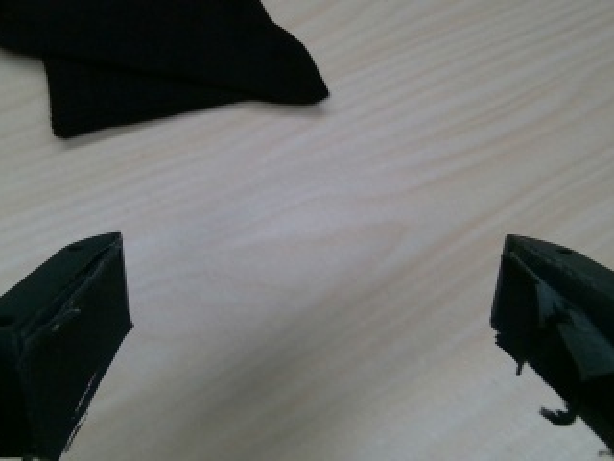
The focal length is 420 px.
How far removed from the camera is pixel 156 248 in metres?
0.161

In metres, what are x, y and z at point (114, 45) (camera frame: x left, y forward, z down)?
(0.092, 0.190, -0.089)

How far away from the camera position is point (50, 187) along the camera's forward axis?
0.164 meters

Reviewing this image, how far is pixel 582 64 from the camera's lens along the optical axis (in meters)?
0.236

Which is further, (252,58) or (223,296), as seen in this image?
(252,58)

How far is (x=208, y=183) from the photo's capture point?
175 mm

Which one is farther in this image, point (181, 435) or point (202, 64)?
point (202, 64)

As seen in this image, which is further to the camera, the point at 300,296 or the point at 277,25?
the point at 277,25

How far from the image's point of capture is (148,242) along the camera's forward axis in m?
0.161

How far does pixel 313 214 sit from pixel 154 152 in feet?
0.245

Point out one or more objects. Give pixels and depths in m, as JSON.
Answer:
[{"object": "folded black sock", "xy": [156, 58], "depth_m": 0.191}]

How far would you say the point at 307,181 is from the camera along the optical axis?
0.183 metres

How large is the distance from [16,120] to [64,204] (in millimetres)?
51

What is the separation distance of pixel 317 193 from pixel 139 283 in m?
0.082

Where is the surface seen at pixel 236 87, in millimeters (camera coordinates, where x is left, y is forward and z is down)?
(33, 193, -67)

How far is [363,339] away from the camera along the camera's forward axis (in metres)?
0.159

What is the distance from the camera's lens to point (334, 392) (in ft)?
0.493
